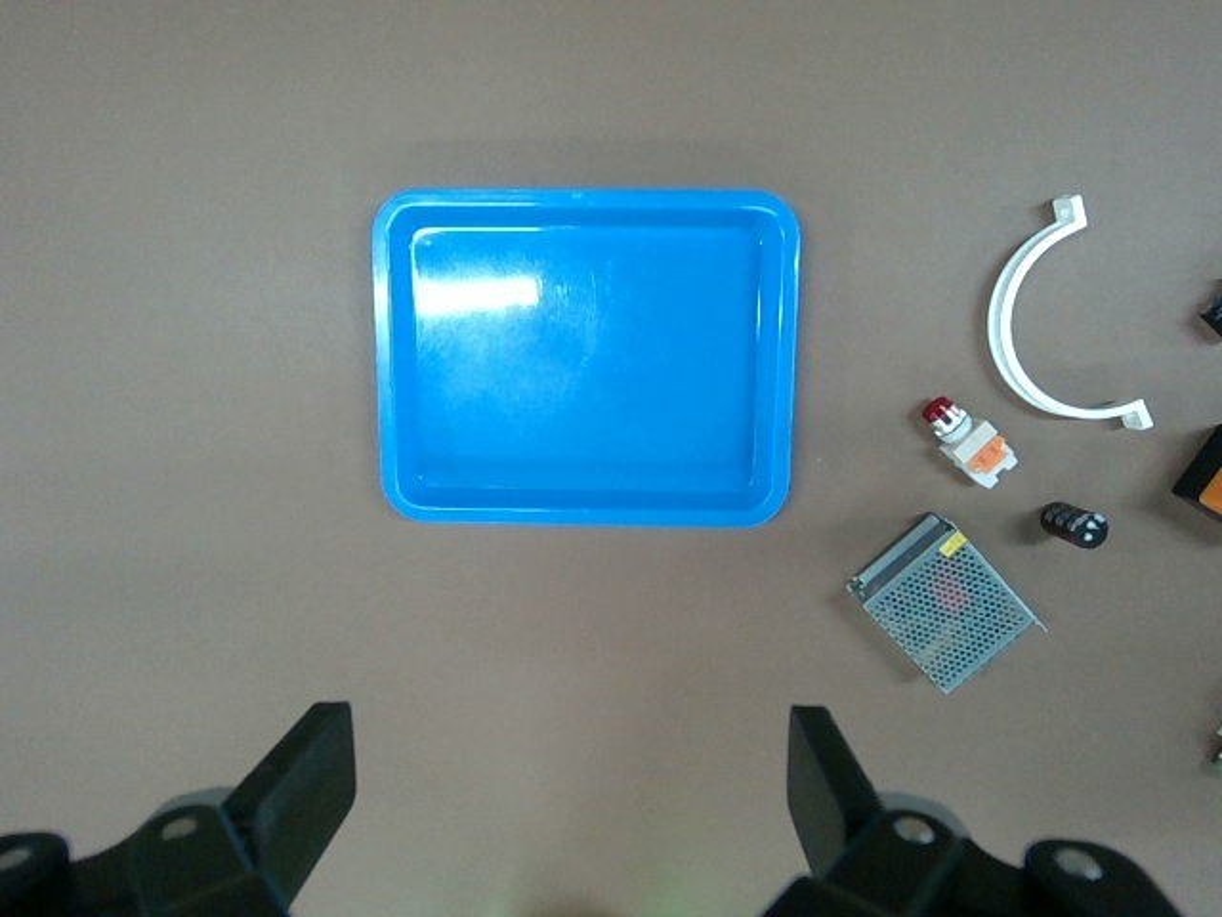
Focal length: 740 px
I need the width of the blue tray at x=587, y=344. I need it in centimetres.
Maybe 33.4 centimetres.
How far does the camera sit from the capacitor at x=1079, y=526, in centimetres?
58.5 centimetres or so.
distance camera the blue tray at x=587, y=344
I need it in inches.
It's about 24.2 inches away.
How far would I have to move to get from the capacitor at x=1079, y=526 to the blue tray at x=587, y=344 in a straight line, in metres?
I'd say 0.421 metres.
